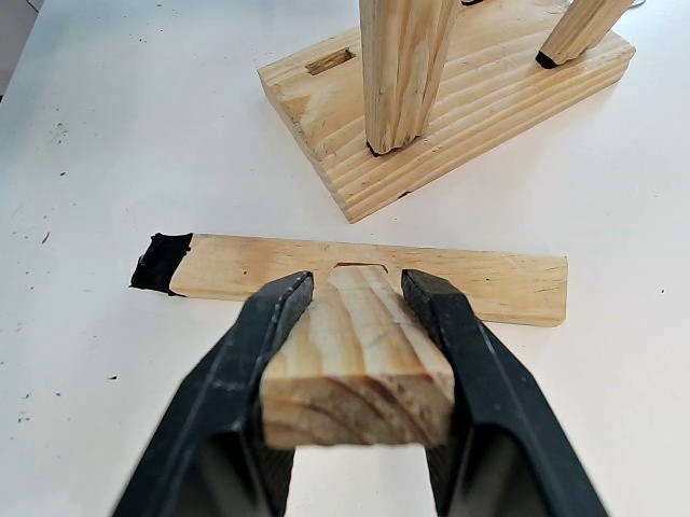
In terms of distance to the camera, which is greater: the spot at column 554, row 437 or the spot at column 469, row 45?
Of the spot at column 554, row 437 and the spot at column 469, row 45, the more distant from the viewpoint is the spot at column 469, row 45.
In terms of distance to the camera, which is greater: the spot at column 396, row 36 or the spot at column 573, row 65?
Of the spot at column 396, row 36 and the spot at column 573, row 65, the more distant from the viewpoint is the spot at column 573, row 65.
In terms of distance to the camera, which is greater: the spot at column 342, row 275 or the spot at column 242, row 392?
Of the spot at column 342, row 275 and the spot at column 242, row 392, the more distant from the viewpoint is the spot at column 342, row 275.
